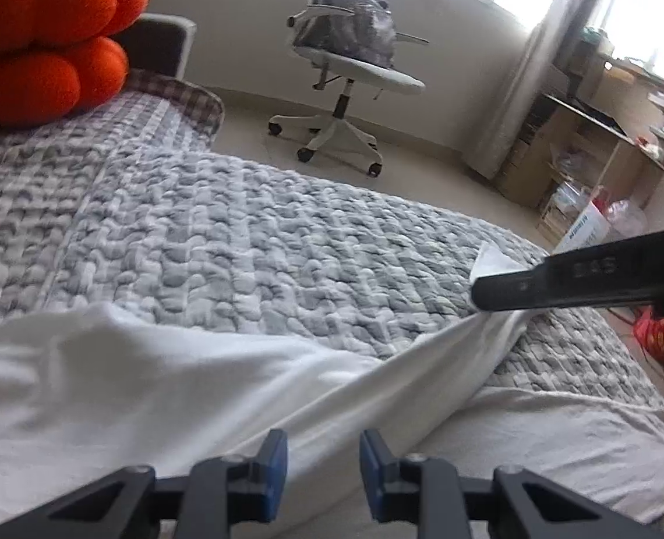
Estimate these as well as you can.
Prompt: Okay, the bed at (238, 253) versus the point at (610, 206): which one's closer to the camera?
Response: bed at (238, 253)

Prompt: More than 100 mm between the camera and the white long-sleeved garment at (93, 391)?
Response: yes

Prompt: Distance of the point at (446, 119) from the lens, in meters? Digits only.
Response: 2.56

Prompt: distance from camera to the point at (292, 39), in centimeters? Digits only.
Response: 173

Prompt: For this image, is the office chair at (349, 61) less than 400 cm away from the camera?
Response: yes

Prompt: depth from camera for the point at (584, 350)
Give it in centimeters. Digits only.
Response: 39

